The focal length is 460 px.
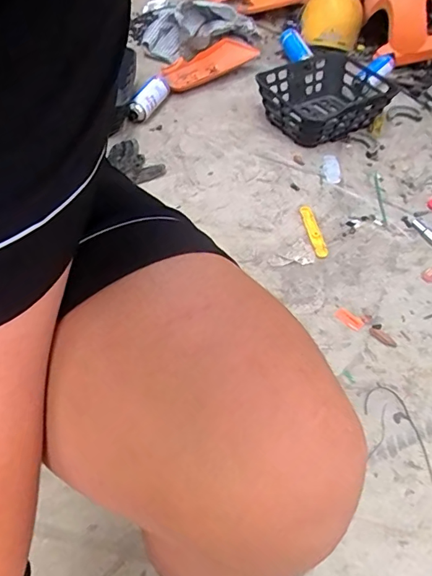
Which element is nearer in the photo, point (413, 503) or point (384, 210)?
point (413, 503)

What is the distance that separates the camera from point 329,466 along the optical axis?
7.80 inches

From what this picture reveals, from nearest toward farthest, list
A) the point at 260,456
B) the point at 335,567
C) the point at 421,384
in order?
the point at 260,456, the point at 335,567, the point at 421,384

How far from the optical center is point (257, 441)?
191 millimetres

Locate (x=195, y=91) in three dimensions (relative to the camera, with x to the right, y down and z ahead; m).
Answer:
(-0.059, -0.559, 1.304)

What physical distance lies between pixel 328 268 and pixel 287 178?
25.4 cm

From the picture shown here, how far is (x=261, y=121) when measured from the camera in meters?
1.22

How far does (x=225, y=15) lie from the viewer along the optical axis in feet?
4.33

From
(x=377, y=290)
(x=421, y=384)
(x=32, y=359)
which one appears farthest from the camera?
(x=377, y=290)

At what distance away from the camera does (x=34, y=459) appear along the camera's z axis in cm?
24.6

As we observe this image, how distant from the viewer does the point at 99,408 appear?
0.720 ft

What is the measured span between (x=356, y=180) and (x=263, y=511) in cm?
101.7

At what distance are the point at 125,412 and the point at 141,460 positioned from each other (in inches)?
0.88

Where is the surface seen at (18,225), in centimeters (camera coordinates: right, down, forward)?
(-8.4, -2.7, 19.4)

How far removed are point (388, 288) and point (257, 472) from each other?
0.81m

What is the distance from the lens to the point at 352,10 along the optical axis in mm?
1321

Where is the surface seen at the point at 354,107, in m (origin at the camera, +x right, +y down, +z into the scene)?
(0.361, -0.469, 1.203)

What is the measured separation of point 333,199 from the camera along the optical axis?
1079 millimetres

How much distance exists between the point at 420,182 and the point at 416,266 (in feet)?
0.90

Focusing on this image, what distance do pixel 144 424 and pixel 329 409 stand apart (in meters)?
0.08

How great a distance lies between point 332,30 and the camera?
53.39 inches

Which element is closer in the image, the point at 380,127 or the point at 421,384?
the point at 421,384

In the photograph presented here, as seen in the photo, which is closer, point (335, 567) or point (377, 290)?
point (335, 567)
